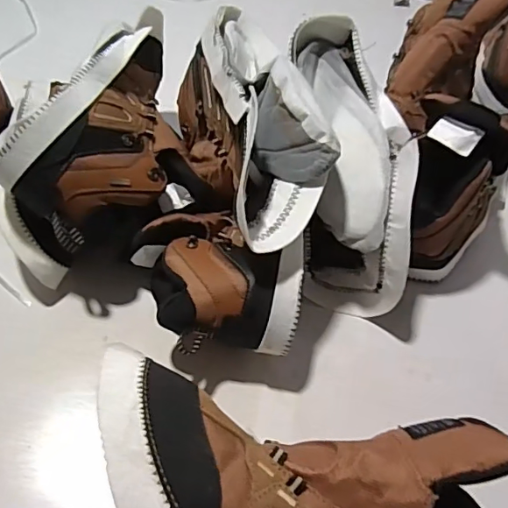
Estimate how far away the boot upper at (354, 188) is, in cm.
49.0
